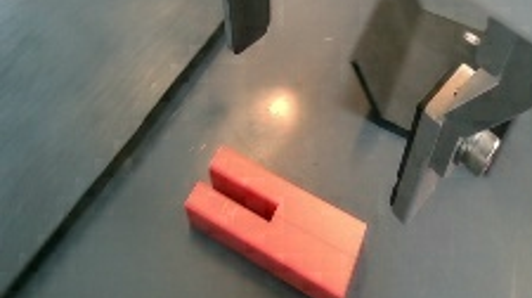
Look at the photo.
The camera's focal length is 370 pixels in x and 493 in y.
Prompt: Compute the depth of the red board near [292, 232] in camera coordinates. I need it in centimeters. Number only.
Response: 21.0

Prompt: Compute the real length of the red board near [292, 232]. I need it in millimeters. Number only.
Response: 99

